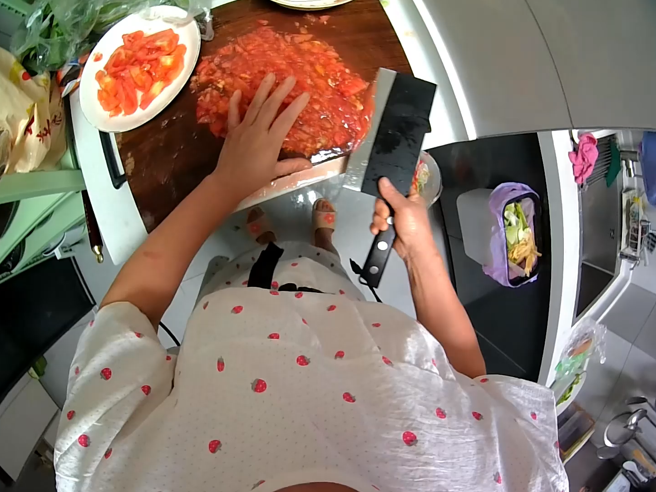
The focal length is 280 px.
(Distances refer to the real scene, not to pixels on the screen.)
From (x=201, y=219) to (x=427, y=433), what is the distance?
294mm

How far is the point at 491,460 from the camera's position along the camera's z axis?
0.121 meters

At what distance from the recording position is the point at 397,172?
0.358m

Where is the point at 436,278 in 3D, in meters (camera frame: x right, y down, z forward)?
(0.137, 0.041, 0.333)

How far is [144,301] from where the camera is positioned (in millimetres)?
240

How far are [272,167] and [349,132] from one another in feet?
0.374

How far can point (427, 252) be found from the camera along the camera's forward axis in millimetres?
336

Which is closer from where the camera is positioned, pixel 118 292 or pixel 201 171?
pixel 118 292

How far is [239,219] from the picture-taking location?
3.610ft

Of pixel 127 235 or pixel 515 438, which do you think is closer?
pixel 515 438

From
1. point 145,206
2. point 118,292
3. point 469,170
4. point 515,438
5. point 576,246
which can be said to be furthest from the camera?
point 469,170

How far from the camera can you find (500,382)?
0.230 m

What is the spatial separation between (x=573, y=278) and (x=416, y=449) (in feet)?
2.517

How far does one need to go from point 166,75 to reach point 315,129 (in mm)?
222

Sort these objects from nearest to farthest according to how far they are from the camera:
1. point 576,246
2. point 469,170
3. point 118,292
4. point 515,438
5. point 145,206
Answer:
point 515,438, point 118,292, point 145,206, point 576,246, point 469,170

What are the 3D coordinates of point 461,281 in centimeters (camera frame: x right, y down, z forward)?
(62.6, 16.6, 120.2)

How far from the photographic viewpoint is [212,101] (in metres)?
0.302

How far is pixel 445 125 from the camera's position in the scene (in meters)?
0.402

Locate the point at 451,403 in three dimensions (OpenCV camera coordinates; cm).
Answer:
(9.2, 11.6, 16.8)

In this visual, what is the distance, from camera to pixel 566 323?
594mm

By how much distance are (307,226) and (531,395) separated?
3.350 feet

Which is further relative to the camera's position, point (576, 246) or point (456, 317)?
point (576, 246)

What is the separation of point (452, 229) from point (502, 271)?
51.9 cm
